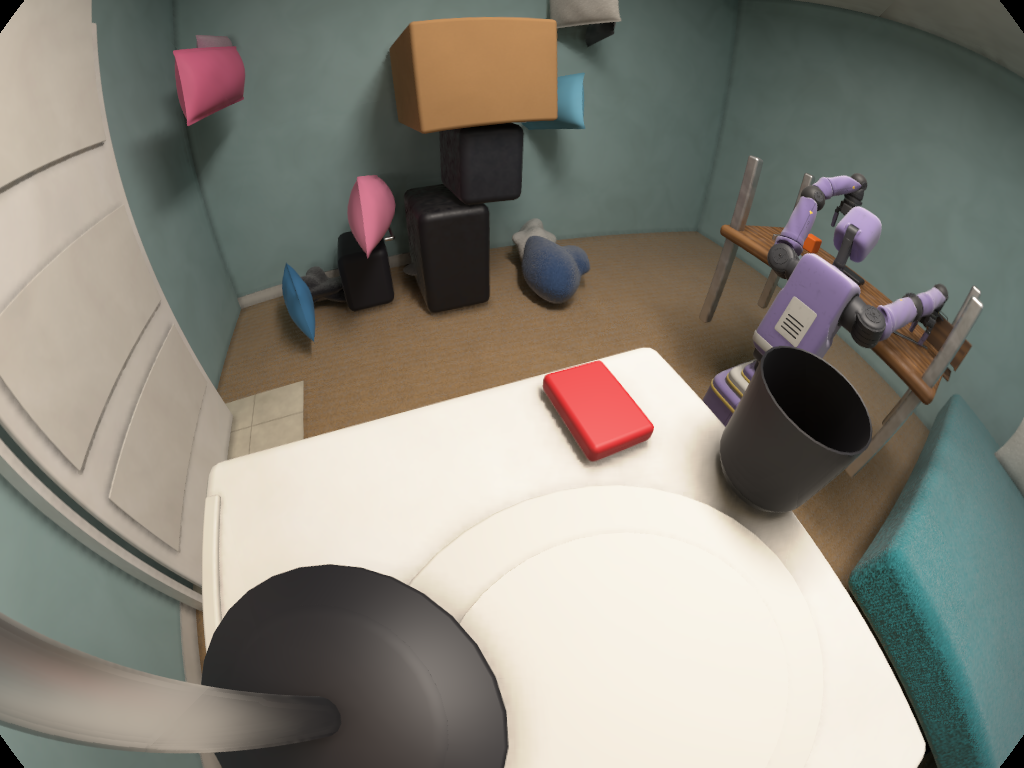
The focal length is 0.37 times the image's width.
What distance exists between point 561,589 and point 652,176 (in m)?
3.41

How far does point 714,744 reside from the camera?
0.17 metres

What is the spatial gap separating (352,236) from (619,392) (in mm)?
2175

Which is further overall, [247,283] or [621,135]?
[621,135]

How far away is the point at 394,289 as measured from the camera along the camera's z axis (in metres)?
2.31

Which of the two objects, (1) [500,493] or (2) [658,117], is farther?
(2) [658,117]

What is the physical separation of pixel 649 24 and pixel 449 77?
80.28 inches

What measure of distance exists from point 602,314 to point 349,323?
1498mm

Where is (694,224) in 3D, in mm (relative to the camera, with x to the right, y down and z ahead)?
(1902, -1662, 3338)

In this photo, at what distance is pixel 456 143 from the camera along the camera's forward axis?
5.008 ft

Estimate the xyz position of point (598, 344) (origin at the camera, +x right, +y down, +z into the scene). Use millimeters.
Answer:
(460, -210, 1948)

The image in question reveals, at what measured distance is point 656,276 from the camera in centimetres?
255.8

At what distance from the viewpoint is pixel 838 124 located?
1.54 metres

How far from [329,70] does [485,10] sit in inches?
39.93

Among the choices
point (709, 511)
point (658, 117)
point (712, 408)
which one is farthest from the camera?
point (658, 117)

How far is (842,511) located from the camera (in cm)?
118.8

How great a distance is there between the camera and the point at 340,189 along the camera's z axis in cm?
199.8

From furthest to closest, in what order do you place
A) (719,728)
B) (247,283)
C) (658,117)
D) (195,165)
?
(658,117) > (247,283) > (195,165) > (719,728)

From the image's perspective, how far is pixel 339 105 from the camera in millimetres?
1623

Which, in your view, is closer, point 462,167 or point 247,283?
point 462,167

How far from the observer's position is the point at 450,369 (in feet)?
5.83

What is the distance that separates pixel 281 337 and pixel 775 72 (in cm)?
427.5

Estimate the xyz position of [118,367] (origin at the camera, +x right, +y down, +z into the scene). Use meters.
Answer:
(-1.164, -0.049, 0.664)
